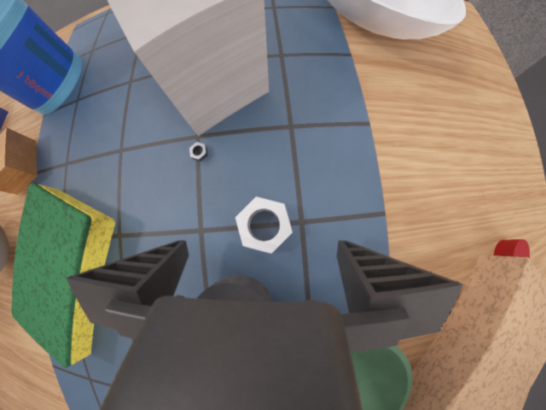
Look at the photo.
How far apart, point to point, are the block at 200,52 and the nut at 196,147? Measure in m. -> 0.065 m
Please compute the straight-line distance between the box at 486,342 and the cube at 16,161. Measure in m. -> 0.343 m
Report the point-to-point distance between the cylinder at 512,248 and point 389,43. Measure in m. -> 0.181 m
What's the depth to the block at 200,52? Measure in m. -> 0.085 m
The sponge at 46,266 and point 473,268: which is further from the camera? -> point 473,268
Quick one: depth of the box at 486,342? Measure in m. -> 0.085 m
